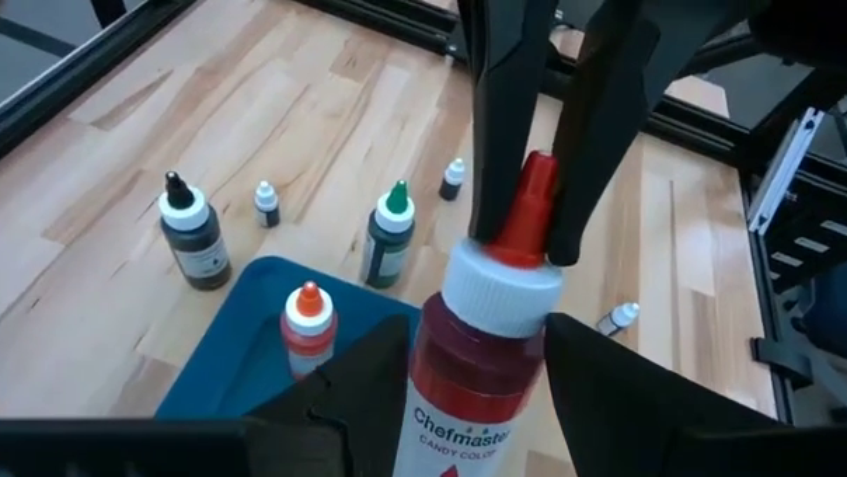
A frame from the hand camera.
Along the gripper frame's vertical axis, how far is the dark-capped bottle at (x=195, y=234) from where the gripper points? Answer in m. The up/down move of the end effector in its own frame that lines it up with the dark-capped bottle at (x=195, y=234) is 0.034 metres down.
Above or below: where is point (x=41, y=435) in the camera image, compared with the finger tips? In the camera image, point (x=41, y=435) is below the finger tips.
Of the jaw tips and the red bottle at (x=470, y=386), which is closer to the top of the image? The jaw tips are closer to the top edge than the red bottle at (x=470, y=386).
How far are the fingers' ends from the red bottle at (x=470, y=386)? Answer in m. 0.013 metres away.
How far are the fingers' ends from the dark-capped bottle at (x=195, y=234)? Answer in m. 0.259 metres away.
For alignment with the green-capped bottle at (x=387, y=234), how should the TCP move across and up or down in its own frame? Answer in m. It's 0.048 metres to the left and 0.043 metres down.
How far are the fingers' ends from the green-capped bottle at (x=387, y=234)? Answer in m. 0.231 metres away.
